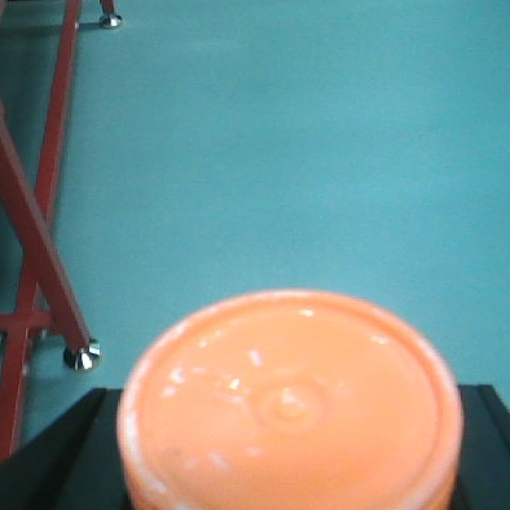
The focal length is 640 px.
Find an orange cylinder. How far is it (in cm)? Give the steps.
Position in the image: (291, 420)
Opposite edges: (118, 437), (460, 437)
Apparent size = 460 − 118 = 342 px
Actual size ≈ 5.3 cm
Depth = focal length × actual size ÷ apparent size = 640 × 5.3 ÷ 342 = 9.9 cm
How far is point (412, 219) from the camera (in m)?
1.560
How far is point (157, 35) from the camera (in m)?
2.227
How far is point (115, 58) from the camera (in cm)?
212.1
